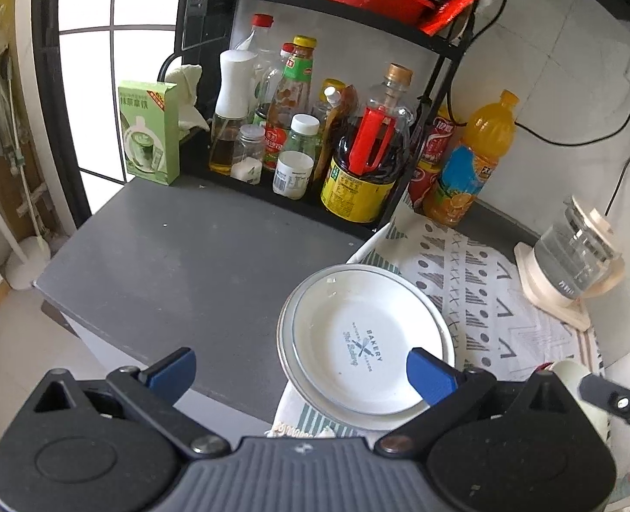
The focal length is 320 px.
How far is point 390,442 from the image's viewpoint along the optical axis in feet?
0.194

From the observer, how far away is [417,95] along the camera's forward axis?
490mm

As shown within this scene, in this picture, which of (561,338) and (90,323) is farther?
(561,338)

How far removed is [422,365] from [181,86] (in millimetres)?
553

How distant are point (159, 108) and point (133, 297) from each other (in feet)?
0.851

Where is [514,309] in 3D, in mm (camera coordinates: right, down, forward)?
(353, 89, 487)

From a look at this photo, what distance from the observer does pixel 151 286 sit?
14.15 inches

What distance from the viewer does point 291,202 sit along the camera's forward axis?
0.492 m

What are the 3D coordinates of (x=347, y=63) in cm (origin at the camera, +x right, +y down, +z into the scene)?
(6.0, -34.0, 49.8)

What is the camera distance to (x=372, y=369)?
33.2 centimetres

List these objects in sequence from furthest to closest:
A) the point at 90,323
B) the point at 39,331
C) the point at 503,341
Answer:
1. the point at 39,331
2. the point at 503,341
3. the point at 90,323

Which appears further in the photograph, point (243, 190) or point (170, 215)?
point (243, 190)

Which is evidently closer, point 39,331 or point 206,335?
point 206,335

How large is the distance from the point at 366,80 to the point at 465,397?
0.559 m

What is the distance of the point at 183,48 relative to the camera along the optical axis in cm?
40.4

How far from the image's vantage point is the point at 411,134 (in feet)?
1.349

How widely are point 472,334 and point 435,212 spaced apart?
242mm

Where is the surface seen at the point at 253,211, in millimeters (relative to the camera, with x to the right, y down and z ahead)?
(-93, -68, 484)

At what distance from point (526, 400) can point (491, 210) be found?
0.633 m

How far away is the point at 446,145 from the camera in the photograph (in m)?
0.513

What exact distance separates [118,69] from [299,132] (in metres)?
0.634

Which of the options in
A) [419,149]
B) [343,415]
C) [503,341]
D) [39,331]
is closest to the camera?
[343,415]

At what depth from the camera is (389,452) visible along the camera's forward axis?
56 mm
